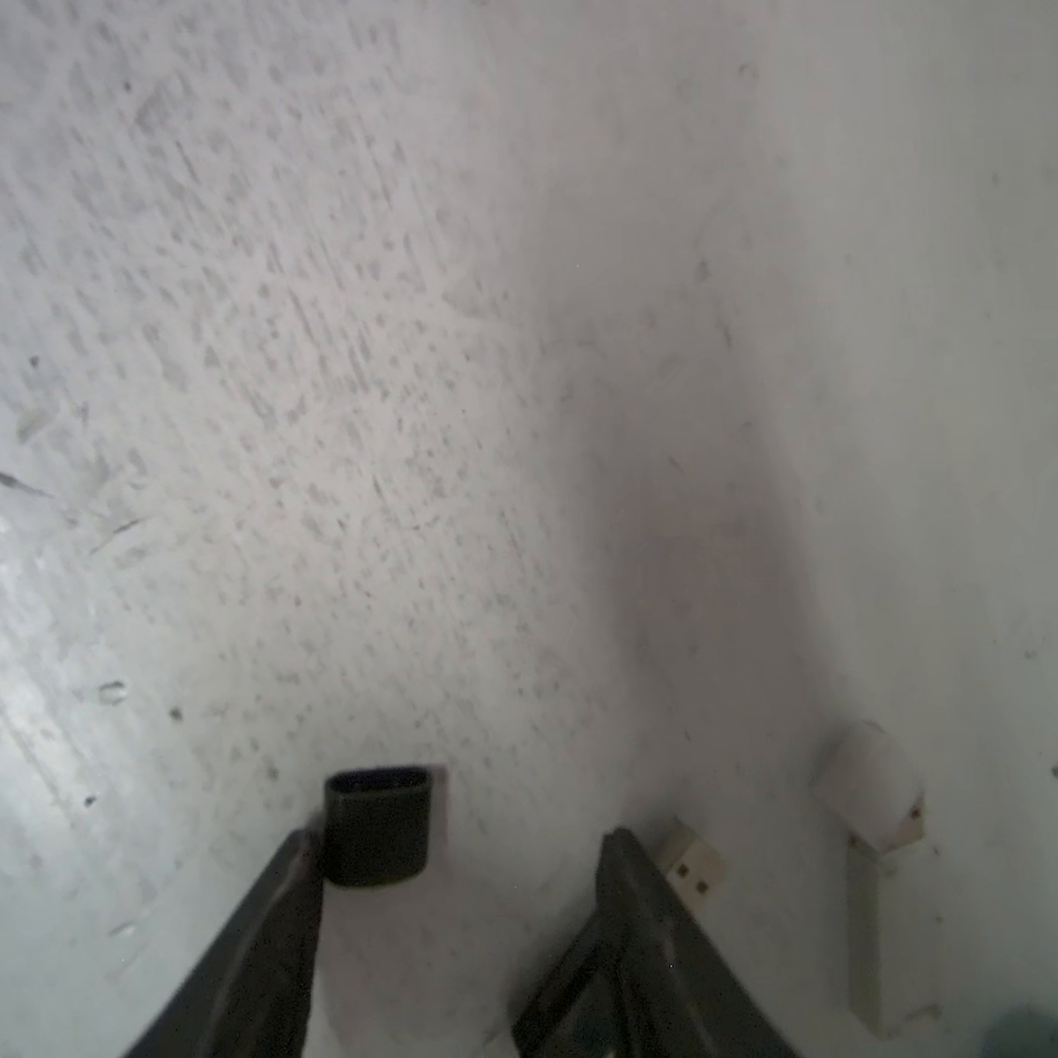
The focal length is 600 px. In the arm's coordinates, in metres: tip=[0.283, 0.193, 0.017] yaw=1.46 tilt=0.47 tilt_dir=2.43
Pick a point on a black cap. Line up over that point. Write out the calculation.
Black cap: pixel (377, 830)
Spot straight below the gripper: (450, 830)
Offset right in the image: about -0.014 m
Offset up in the image: about 0.006 m
Image right, in the arm's axes = (cos(yaw), sin(yaw)) = (cos(1.46), sin(1.46)) = (0.111, 0.994)
Image up, in the arm's axes = (-sin(yaw), cos(yaw)) = (-0.994, 0.111)
Move = offset right * image right + offset up * image up = -0.014 * (0.111, 0.994) + 0.006 * (-0.994, 0.111) = (-0.008, -0.013) m
Target = tip + move = (0.283, 0.193) + (-0.008, -0.013) = (0.275, 0.180) m
Length of the move = sqrt((-0.008)^2 + (-0.013)^2) = 0.015 m
Lined up before the move (within 0.02 m)? 0.015 < 0.02, so yes
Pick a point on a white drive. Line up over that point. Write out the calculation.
White drive: pixel (880, 935)
Spot straight below the gripper: (450, 830)
Offset right in the image: about 0.094 m
Offset up in the image: about -0.034 m
Image right, in the arm's axes = (cos(yaw), sin(yaw)) = (cos(1.46), sin(1.46)) = (0.111, 0.994)
Image up, in the arm's axes = (-sin(yaw), cos(yaw)) = (-0.994, 0.111)
Move = offset right * image right + offset up * image up = 0.094 * (0.111, 0.994) + (-0.034) * (-0.994, 0.111) = (0.044, 0.090) m
Target = tip + move = (0.283, 0.193) + (0.044, 0.090) = (0.327, 0.283) m
Length of the move = sqrt(0.044^2 + 0.090^2) = 0.100 m
Lined up before the move (within 0.02 m)? 0.100 >= 0.02, so no
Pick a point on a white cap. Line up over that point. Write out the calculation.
White cap: pixel (871, 770)
Spot straight below the gripper: (450, 830)
Offset right in the image: about 0.091 m
Offset up in the image: about 0.000 m
Image right, in the arm's axes = (cos(yaw), sin(yaw)) = (cos(1.46), sin(1.46)) = (0.111, 0.994)
Image up, in the arm's axes = (-sin(yaw), cos(yaw)) = (-0.994, 0.111)
Move = offset right * image right + offset up * image up = 0.091 * (0.111, 0.994) + 0.000 * (-0.994, 0.111) = (0.010, 0.090) m
Target = tip + move = (0.283, 0.193) + (0.010, 0.090) = (0.293, 0.283) m
Length of the move = sqrt(0.010^2 + 0.090^2) = 0.091 m
Lined up before the move (within 0.02 m)? 0.091 >= 0.02, so no
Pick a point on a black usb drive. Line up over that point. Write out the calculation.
Black usb drive: pixel (693, 865)
Spot straight below the gripper: (450, 830)
Offset right in the image: about 0.048 m
Offset up in the image: about -0.013 m
Image right, in the arm's axes = (cos(yaw), sin(yaw)) = (cos(1.46), sin(1.46)) = (0.111, 0.994)
Image up, in the arm's axes = (-sin(yaw), cos(yaw)) = (-0.994, 0.111)
Move = offset right * image right + offset up * image up = 0.048 * (0.111, 0.994) + (-0.013) * (-0.994, 0.111) = (0.018, 0.046) m
Target = tip + move = (0.283, 0.193) + (0.018, 0.046) = (0.301, 0.239) m
Length of the move = sqrt(0.018^2 + 0.046^2) = 0.049 m
Lined up before the move (within 0.02 m)? 0.049 >= 0.02, so no
